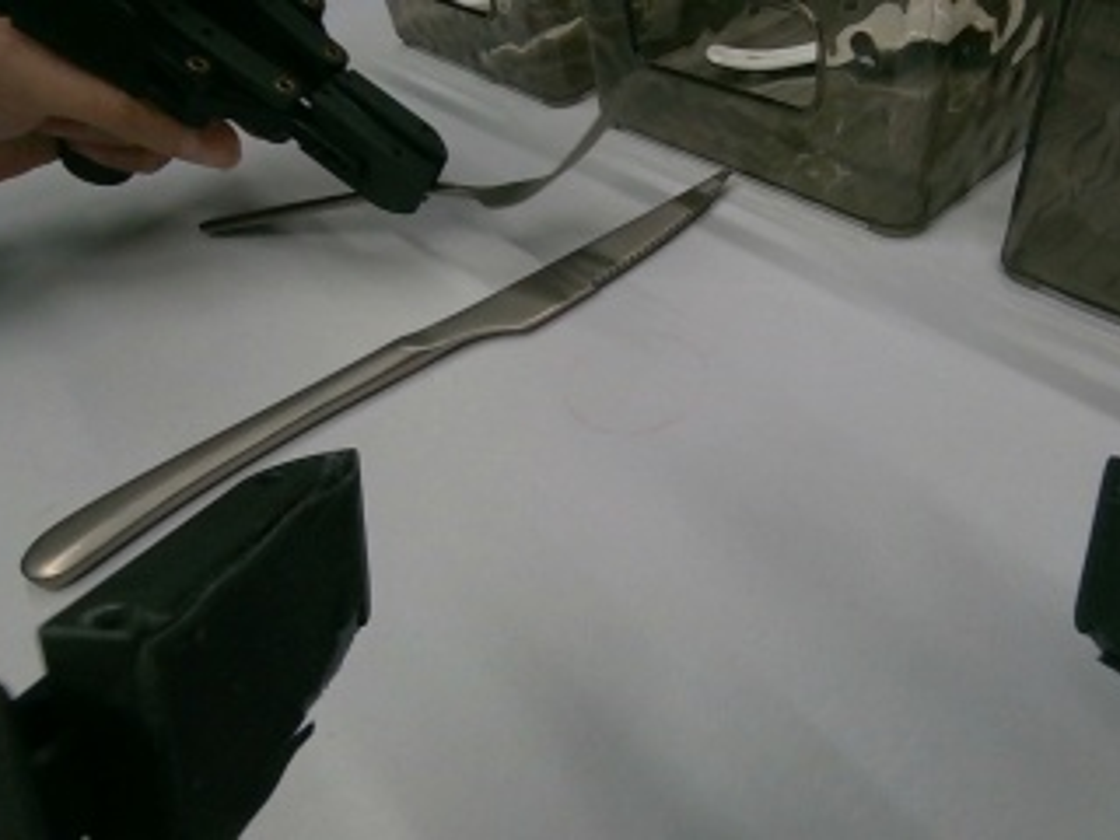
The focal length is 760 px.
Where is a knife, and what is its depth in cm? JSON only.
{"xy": [89, 533], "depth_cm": 19.0}
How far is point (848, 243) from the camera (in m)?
0.235
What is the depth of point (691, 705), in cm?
14.5
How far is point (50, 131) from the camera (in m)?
0.247
